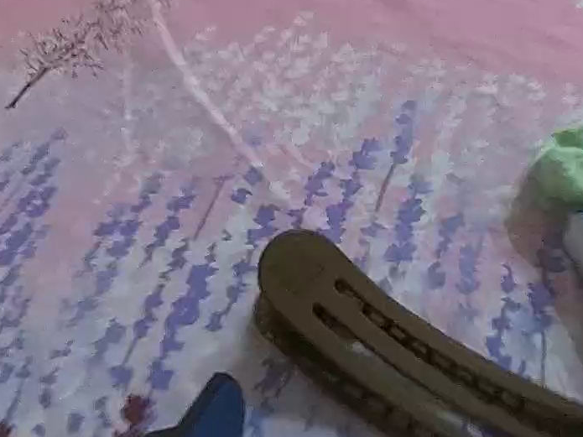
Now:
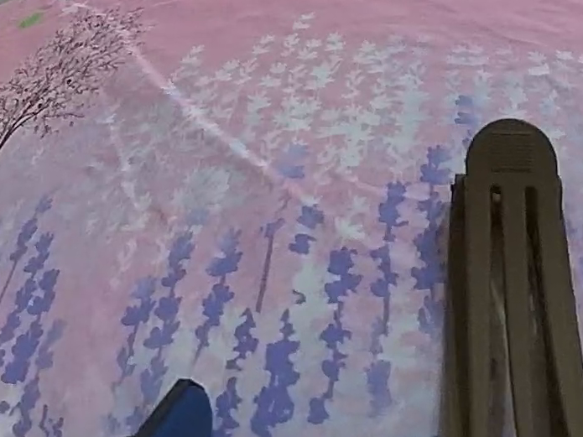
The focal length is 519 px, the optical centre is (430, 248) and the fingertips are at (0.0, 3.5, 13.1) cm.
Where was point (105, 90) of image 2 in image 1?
[128, 50]
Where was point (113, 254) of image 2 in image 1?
[101, 181]
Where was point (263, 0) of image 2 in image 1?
out of view
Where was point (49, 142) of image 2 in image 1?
[74, 85]
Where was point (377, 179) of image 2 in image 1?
[314, 157]
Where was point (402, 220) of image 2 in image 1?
[323, 191]
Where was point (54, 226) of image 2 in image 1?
[62, 152]
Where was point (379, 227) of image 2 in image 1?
[303, 193]
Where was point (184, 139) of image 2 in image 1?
[178, 101]
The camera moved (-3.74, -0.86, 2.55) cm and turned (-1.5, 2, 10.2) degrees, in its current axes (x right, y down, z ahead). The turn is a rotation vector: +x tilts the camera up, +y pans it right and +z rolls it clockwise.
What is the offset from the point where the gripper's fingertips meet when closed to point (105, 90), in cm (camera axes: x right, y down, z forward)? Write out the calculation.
Same point in image 1: (128, 50)
Lens distortion: too large to triangulate
Depth by eye ≈ 18.6 cm
Right of the camera ≈ -14.2 cm
Down from the camera ≈ -6.9 cm
From the fingertips = (right, down, depth) − fingertips = (-14.2, -6.9, 18.6) − (0.0, 3.5, 13.1) = (-14.2, -10.4, 5.5) cm
Between the fingers? no
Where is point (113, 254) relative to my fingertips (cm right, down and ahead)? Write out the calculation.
Same point in image 1: (101, 181)
Lens distortion: too large to triangulate
Depth by eye ≈ 13.7 cm
Right of the camera ≈ -9.7 cm
Down from the camera ≈ 0.2 cm
From the fingertips = (right, down, depth) − fingertips = (-9.7, 0.2, 13.7) − (0.0, 3.5, 13.1) = (-9.7, -3.3, 0.6) cm
Between the fingers? no
